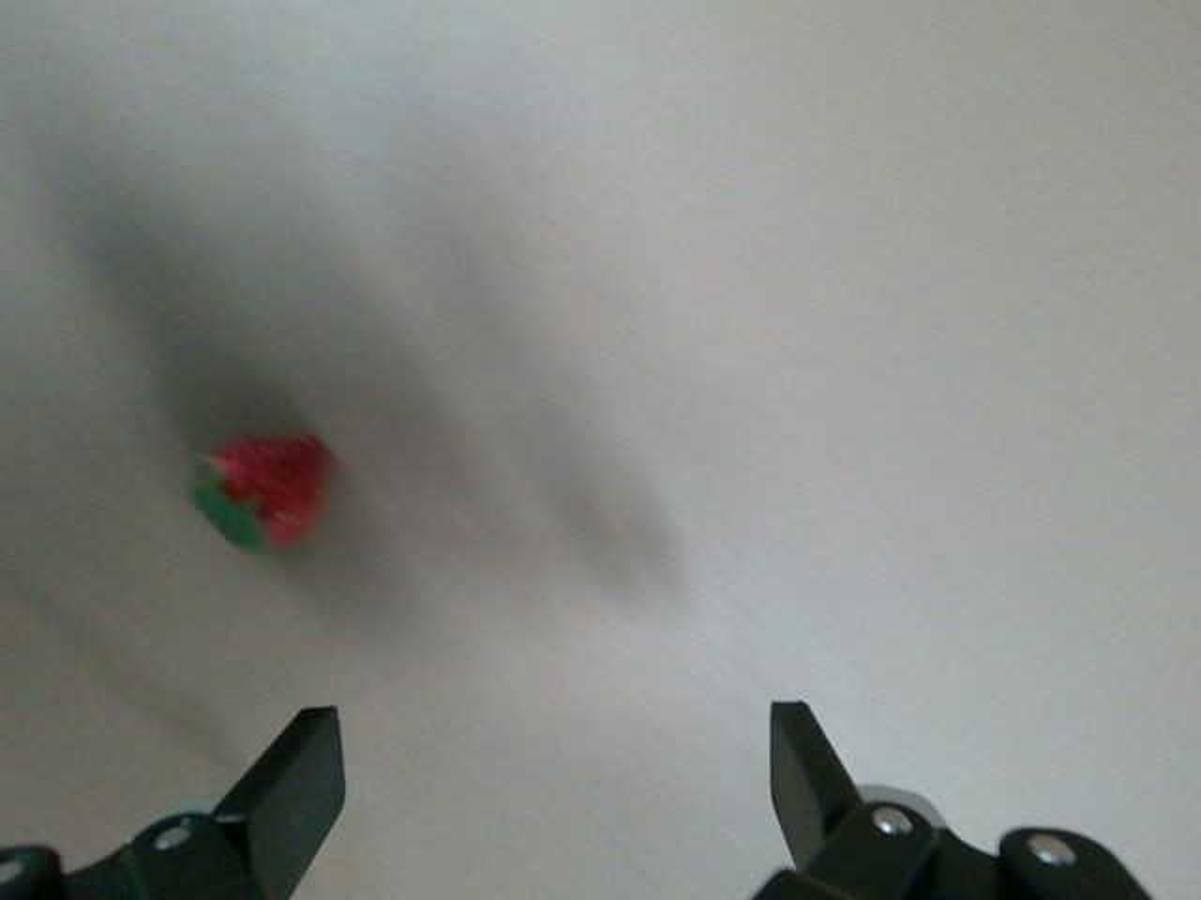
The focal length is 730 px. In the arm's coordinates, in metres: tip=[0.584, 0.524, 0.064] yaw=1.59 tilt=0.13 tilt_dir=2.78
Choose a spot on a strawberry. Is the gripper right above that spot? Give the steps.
Strawberry: at (259, 488)
Spot straight below the gripper: (558, 652)
Gap right in the image ~ -0.078 m
Gap up in the image ~ 0.053 m
Image right, in the arm's axes = (cos(yaw), sin(yaw)) = (cos(1.59), sin(1.59)) = (-0.019, 1.000)
Image up, in the arm's axes = (-sin(yaw), cos(yaw)) = (-1.000, -0.019)
Move = gap right * image right + gap up * image up = -0.078 * (-0.019, 1.000) + 0.053 * (-1.000, -0.019) = (-0.052, -0.079) m
Target = tip + move = (0.584, 0.524) + (-0.052, -0.079) = (0.532, 0.445) m
Length of the move = sqrt((-0.052)**2 + (-0.079)**2) = 0.095 m
Lined up (within 0.02 m)? 0.095 >= 0.02, so no
